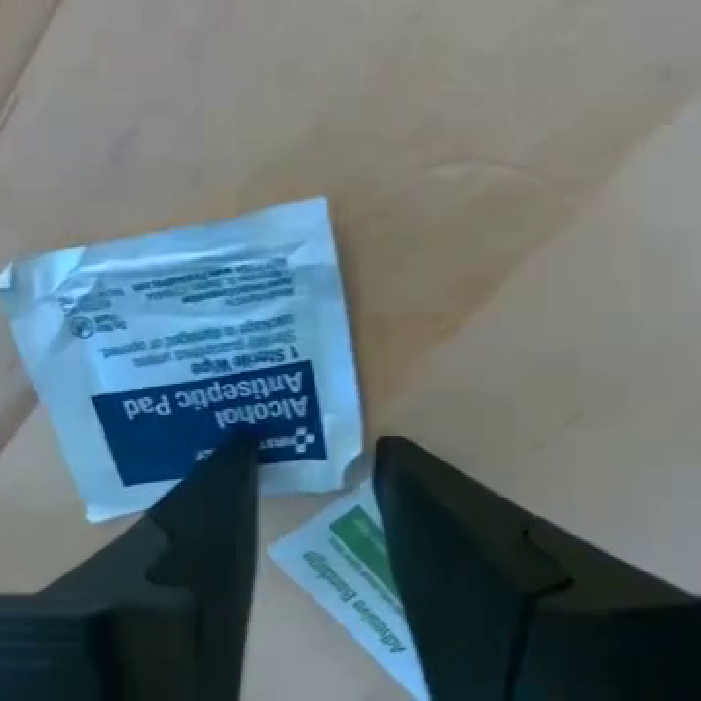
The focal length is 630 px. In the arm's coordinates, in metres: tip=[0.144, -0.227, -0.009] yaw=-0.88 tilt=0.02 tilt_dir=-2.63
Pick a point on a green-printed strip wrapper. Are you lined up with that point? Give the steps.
Green-printed strip wrapper: at (330, 561)
Going straight down, the gripper lands at: (329, 466)
Error right in the picture ≈ 0.001 m
Error up in the picture ≈ -0.021 m
Picture right, in the arm's axes = (cos(yaw), sin(yaw)) = (cos(-0.88), sin(-0.88)) = (0.637, -0.771)
Picture up, in the arm's axes = (-sin(yaw), cos(yaw)) = (0.771, 0.637)
Move = error right · picture right + error up · picture up = 0.001 · (0.637, -0.771) + (-0.021) · (0.771, 0.637) = (-0.016, -0.014) m
New position = tip + move = (0.144, -0.227) + (-0.016, -0.014) = (0.128, -0.241) m
Length of the move = √((-0.016)² + (-0.014)²) = 0.021 m
Lined up (within 0.02 m)? 0.021 ≥ 0.02, so no
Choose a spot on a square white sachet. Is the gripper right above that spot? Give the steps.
Square white sachet: at (191, 361)
Going straight down, the gripper lands at: (329, 466)
Error right in the picture ≈ -0.023 m
Error up in the picture ≈ 0.019 m
Picture right, in the arm's axes = (cos(yaw), sin(yaw)) = (cos(-0.88), sin(-0.88)) = (0.637, -0.771)
Picture up, in the arm's axes = (-sin(yaw), cos(yaw)) = (0.771, 0.637)
Move = error right · picture right + error up · picture up = -0.023 · (0.637, -0.771) + 0.019 · (0.771, 0.637) = (0.000, 0.030) m
New position = tip + move = (0.144, -0.227) + (0.000, 0.030) = (0.144, -0.197) m
Length of the move = √(0.000² + 0.030²) = 0.030 m
Lined up (within 0.02 m)? 0.030 ≥ 0.02, so no
